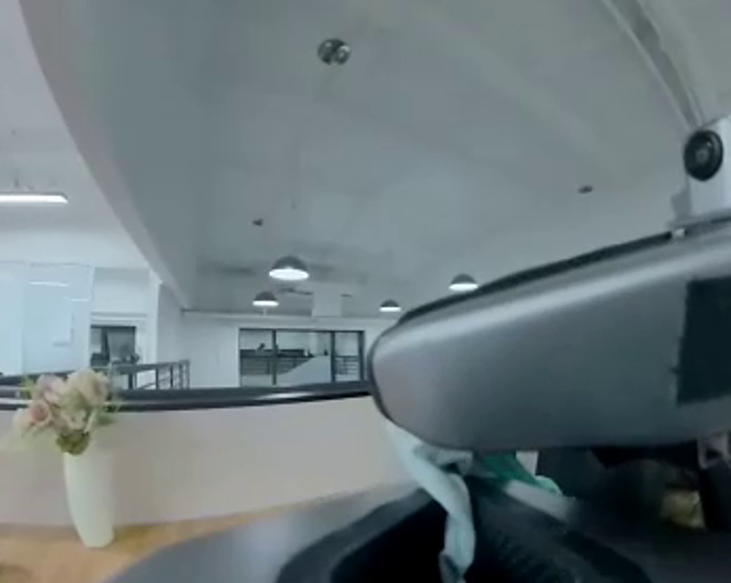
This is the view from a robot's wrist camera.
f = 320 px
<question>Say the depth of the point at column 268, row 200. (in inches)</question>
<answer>185.4 inches.</answer>
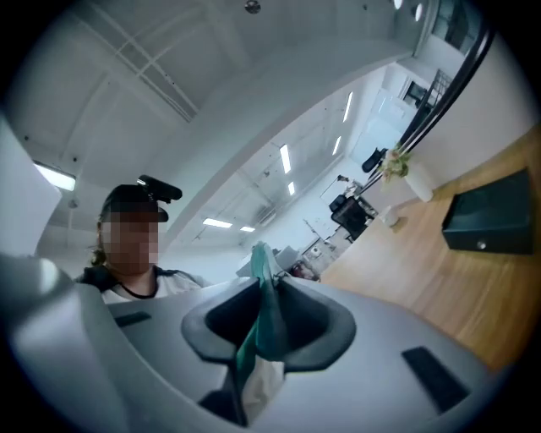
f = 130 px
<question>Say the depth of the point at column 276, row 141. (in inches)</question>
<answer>131.3 inches.</answer>
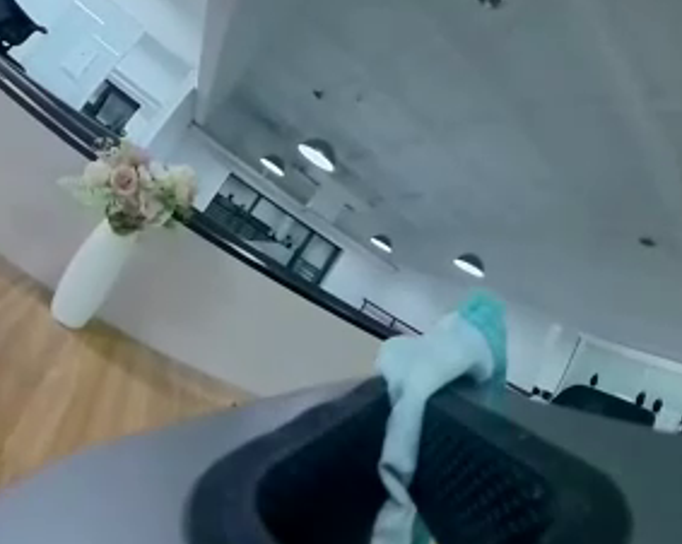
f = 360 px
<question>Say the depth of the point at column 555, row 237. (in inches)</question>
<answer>196.4 inches.</answer>
